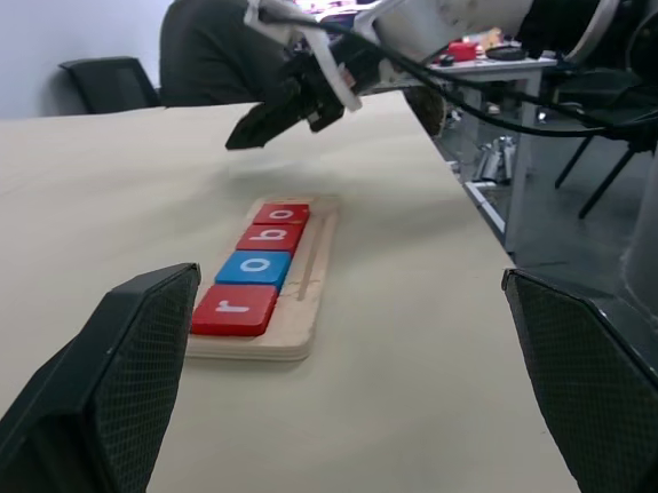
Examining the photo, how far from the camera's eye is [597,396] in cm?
6.9

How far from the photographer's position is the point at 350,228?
27.6 cm

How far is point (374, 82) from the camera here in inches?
12.88

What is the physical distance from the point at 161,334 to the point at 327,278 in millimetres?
146

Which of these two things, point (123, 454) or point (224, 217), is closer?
point (123, 454)

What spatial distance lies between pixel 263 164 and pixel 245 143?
0.093 feet

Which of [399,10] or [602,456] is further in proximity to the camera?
[399,10]

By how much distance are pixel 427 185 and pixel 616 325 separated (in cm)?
26.6

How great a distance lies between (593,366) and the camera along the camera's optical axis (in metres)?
0.070

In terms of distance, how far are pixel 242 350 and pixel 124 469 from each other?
0.107 metres

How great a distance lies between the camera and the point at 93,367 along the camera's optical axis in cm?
5.9

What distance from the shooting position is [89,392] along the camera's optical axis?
5.6 cm

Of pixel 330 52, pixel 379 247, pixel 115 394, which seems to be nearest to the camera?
pixel 115 394

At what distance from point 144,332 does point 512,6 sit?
1.048 ft

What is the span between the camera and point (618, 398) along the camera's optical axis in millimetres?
65

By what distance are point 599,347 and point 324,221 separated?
0.218 metres

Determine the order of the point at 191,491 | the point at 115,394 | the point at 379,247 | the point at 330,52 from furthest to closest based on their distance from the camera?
1. the point at 330,52
2. the point at 379,247
3. the point at 191,491
4. the point at 115,394

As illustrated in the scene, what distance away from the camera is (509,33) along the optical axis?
314mm

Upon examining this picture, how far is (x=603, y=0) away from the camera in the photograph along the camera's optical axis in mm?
282

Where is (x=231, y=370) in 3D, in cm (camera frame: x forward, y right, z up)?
(16.6, -3.6, -4.6)

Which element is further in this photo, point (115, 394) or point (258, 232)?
point (258, 232)

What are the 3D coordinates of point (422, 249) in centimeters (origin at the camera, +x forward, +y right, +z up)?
(24.5, 5.0, -0.2)

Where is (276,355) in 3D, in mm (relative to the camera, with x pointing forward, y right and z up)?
(169, -20, -41)
